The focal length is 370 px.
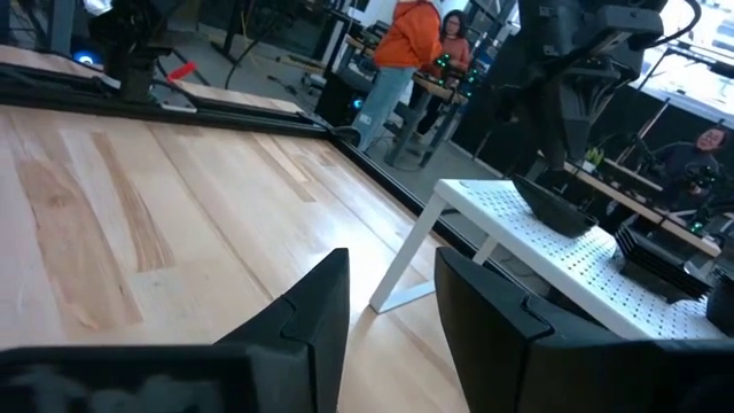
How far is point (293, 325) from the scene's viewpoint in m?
0.063

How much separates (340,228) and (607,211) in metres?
2.997

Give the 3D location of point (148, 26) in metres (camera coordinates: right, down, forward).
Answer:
(-0.255, -0.207, 0.434)

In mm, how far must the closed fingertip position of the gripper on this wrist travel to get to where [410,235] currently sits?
238

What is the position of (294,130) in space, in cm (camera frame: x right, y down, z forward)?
(-13.3, -13.6, 69.8)

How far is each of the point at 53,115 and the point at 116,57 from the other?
0.099 metres

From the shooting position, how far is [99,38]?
0.445 meters

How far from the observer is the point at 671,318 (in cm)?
27.6

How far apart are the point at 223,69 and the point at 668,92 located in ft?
14.355

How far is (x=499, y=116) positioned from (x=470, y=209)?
173mm

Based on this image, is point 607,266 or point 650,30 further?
point 607,266

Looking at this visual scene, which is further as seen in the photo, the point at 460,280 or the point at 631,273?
the point at 631,273

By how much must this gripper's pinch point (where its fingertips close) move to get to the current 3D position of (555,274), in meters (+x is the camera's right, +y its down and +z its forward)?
(0.124, 0.032, 0.154)

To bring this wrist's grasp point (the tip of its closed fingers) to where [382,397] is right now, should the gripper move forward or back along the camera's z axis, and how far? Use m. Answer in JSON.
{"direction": "forward", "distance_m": 0.187}

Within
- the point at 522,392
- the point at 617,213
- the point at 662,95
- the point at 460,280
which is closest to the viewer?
the point at 522,392

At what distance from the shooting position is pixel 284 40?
4.781 m

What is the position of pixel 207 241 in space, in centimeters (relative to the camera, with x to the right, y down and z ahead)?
(-15.3, 3.7, 36.0)

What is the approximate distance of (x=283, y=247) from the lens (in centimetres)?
40.4

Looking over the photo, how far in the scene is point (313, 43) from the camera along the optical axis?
15.984 ft

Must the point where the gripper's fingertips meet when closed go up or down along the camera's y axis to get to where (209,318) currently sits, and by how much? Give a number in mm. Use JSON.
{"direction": "down", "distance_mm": 71}

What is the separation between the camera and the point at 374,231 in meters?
0.528

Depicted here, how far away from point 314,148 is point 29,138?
40.5 cm

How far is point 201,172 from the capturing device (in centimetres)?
45.9

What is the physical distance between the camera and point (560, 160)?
35.7 centimetres

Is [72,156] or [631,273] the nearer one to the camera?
[631,273]

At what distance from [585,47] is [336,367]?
0.333 metres

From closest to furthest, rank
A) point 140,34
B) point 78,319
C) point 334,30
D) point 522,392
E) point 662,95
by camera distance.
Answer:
point 522,392 → point 78,319 → point 140,34 → point 662,95 → point 334,30
